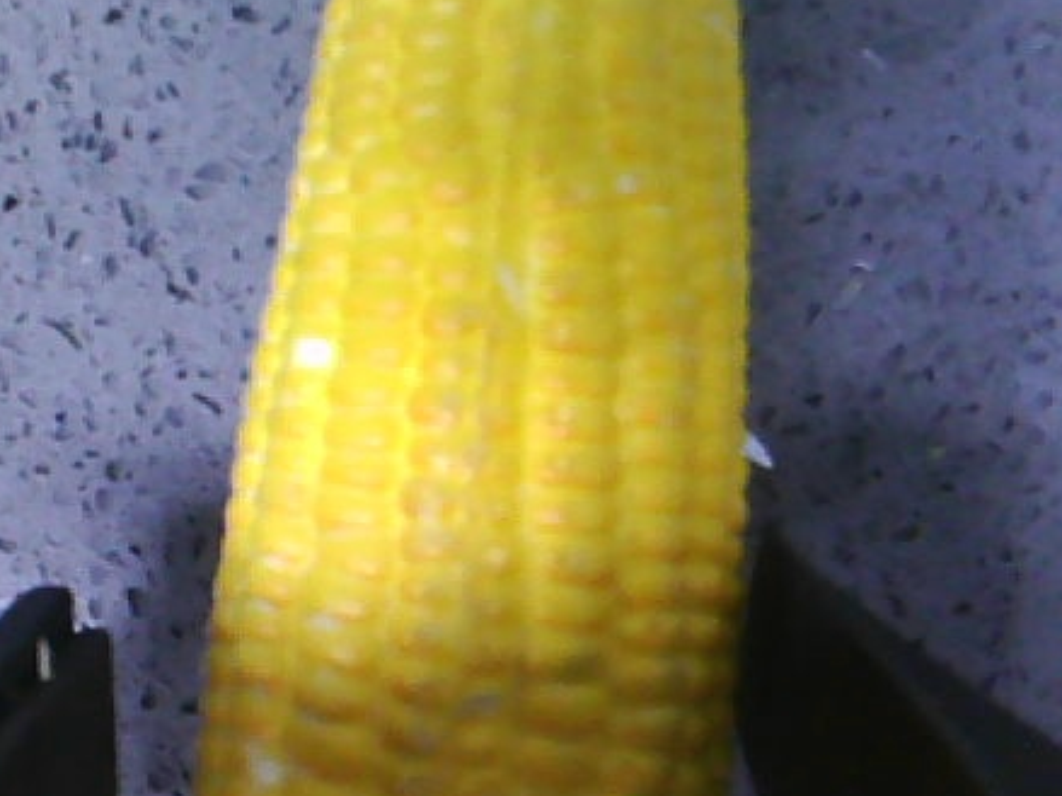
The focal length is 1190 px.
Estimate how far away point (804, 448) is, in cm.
14.7
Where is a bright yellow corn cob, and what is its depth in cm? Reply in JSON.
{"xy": [465, 743], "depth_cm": 9.9}
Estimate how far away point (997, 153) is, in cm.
14.9
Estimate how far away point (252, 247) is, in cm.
14.8
